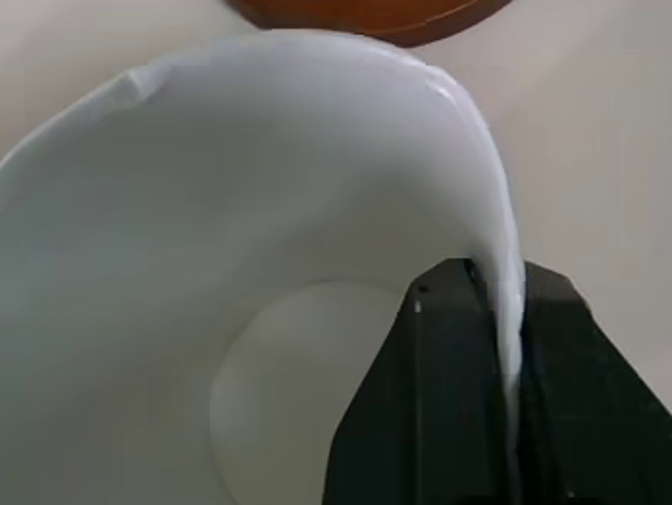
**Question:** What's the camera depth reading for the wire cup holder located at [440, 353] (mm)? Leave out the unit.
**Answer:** wire cup holder not visible

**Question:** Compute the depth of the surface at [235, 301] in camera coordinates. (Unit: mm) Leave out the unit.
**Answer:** 135

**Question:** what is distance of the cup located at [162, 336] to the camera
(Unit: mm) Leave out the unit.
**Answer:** 121

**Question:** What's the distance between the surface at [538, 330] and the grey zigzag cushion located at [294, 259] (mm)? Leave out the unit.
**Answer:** grey zigzag cushion not found

